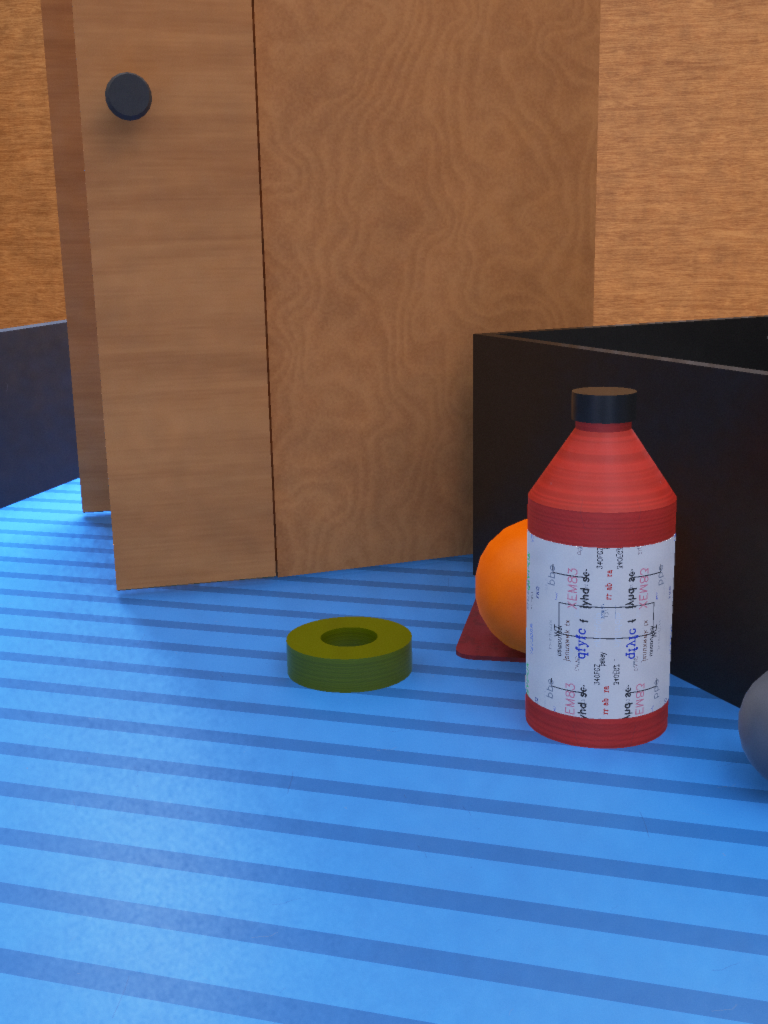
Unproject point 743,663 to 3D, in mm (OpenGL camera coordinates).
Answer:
(181, -76, -587)

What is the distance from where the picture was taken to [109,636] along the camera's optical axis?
717mm

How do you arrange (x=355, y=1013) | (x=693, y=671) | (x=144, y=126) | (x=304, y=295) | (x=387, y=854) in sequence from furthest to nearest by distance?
(x=304, y=295)
(x=144, y=126)
(x=693, y=671)
(x=387, y=854)
(x=355, y=1013)

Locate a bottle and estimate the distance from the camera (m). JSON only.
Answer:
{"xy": [600, 582], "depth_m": 0.531}

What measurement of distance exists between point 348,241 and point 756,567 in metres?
0.366

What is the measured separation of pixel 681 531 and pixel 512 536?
91mm

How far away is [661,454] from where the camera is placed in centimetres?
62.5

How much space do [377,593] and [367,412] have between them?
0.128m

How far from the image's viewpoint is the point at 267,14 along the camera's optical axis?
0.739 meters

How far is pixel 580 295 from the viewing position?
2.812 feet

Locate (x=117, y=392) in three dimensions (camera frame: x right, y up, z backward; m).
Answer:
(-0.174, 0.078, -0.762)

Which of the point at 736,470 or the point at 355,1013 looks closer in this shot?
the point at 355,1013

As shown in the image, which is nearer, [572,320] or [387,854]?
[387,854]

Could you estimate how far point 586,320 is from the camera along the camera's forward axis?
0.863 metres

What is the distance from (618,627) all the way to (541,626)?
3.8cm

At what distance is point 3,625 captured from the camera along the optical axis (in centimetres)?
74.1

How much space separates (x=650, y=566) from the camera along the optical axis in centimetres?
53.4

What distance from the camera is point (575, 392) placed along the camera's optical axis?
0.542m
